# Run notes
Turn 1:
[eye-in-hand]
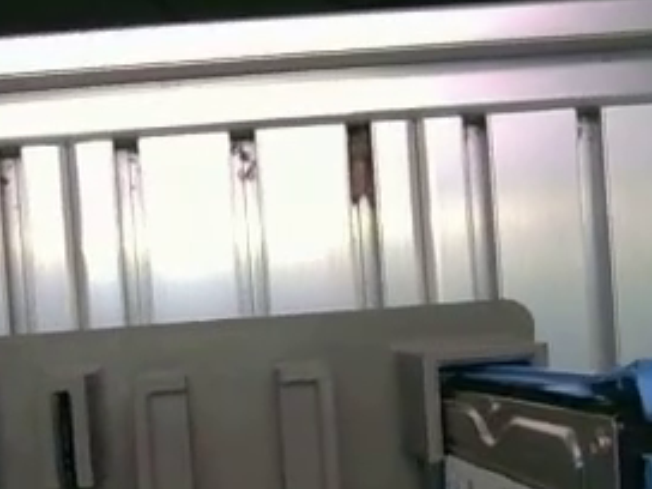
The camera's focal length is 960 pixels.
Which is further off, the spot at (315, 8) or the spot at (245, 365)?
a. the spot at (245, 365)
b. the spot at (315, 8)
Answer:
b. the spot at (315, 8)
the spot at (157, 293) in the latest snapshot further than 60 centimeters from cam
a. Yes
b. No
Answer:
b. No
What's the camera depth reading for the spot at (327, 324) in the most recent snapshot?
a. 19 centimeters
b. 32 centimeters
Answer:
b. 32 centimeters
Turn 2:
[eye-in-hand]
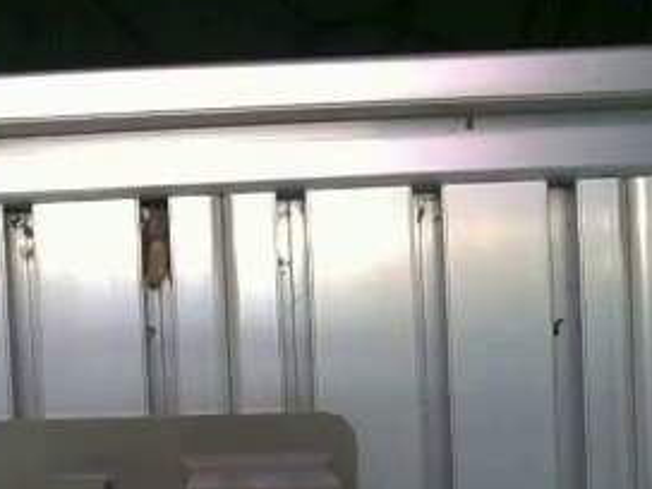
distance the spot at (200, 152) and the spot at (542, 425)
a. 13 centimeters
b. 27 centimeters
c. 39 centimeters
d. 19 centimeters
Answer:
a. 13 centimeters
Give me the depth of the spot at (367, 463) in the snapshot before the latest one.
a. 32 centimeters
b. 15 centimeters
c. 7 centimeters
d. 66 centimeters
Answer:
a. 32 centimeters
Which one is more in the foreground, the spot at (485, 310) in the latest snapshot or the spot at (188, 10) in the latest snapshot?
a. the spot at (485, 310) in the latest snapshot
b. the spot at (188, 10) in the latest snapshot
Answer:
a. the spot at (485, 310) in the latest snapshot
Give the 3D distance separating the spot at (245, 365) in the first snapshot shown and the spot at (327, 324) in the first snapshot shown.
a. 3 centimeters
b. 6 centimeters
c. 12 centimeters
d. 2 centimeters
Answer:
a. 3 centimeters
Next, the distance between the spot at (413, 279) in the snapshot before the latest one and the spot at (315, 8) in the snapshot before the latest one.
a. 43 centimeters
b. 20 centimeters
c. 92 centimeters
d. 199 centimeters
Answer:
c. 92 centimeters
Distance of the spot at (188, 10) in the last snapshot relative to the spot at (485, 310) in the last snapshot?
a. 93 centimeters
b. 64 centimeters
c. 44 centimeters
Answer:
a. 93 centimeters
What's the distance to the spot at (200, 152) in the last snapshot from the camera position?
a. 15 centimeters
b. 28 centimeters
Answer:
b. 28 centimeters
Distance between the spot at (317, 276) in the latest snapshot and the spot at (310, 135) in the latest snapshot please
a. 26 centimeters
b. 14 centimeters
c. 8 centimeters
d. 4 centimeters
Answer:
d. 4 centimeters
